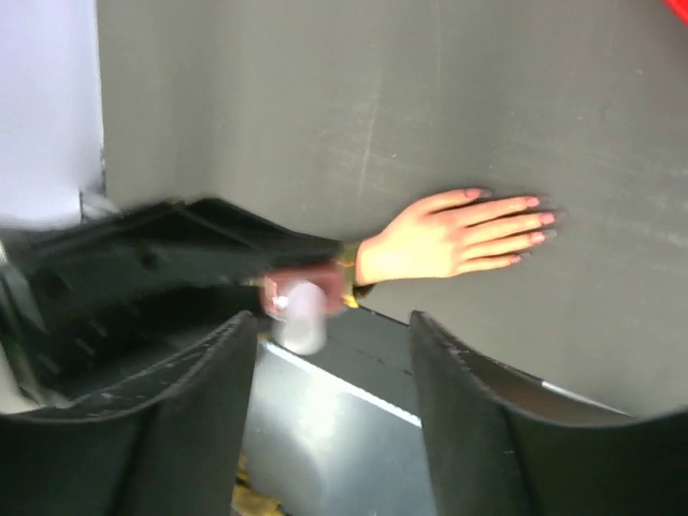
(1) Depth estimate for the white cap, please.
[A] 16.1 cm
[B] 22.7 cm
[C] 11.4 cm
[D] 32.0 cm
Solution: [A]
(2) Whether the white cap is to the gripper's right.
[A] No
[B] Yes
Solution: [A]
